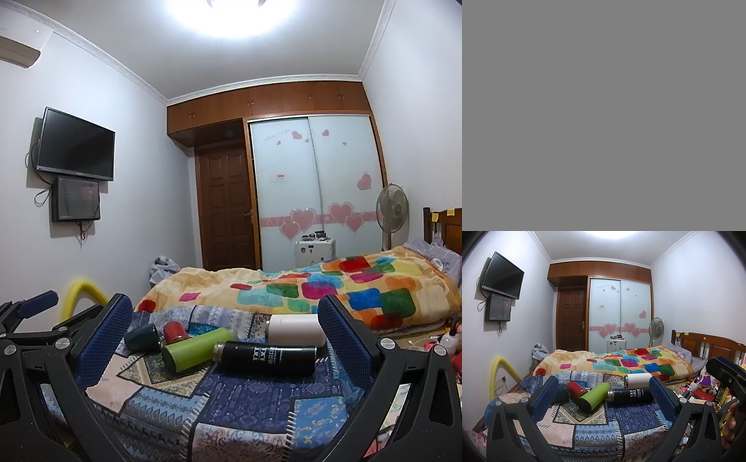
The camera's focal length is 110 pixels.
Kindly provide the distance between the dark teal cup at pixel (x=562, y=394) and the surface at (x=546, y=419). about 12.6 centimetres
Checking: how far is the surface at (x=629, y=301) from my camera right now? about 223.1 centimetres
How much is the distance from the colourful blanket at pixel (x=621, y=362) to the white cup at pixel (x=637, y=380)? about 50.1 centimetres
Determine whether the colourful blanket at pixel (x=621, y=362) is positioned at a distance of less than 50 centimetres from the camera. no
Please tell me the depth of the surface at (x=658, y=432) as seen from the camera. about 21.9 centimetres
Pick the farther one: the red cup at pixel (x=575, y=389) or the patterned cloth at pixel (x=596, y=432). the red cup
